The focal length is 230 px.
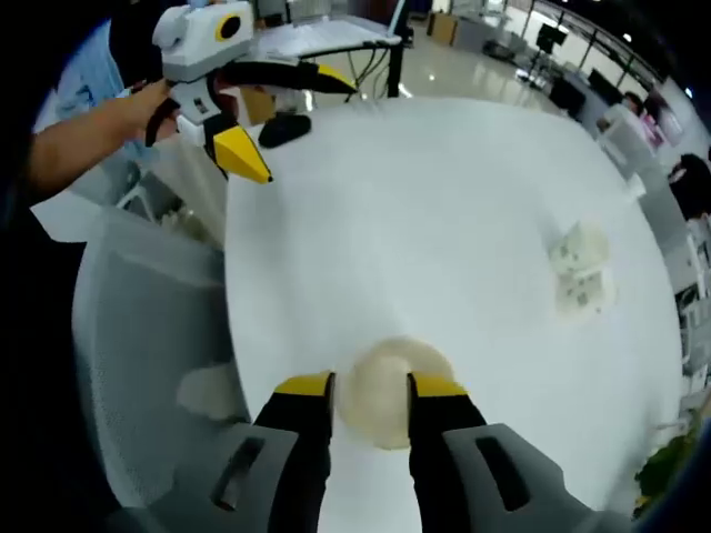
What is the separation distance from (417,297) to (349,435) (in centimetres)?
16.8

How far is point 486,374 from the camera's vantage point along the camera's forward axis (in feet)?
0.723

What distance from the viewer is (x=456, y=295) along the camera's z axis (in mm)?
255

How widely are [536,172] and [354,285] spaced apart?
0.414 meters

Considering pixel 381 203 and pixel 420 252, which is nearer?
pixel 420 252

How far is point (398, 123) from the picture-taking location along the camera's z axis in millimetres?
375

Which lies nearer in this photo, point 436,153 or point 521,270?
point 521,270

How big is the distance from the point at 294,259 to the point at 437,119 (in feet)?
1.262

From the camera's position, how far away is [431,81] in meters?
2.121

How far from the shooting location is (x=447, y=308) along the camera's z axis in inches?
9.83

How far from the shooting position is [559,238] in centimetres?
29.2

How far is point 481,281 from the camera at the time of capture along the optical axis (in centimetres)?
26.2

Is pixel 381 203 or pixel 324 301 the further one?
pixel 381 203

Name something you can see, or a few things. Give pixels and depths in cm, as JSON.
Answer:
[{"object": "counter", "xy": [444, 222], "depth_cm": 29.1}]

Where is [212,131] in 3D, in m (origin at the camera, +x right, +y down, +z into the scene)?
(-0.102, -0.091, 0.111)

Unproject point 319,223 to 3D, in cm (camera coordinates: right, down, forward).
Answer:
(-6.0, -5.7, 28.8)

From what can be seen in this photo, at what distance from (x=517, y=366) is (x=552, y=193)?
33.3 centimetres

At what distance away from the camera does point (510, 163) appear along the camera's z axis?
349 mm
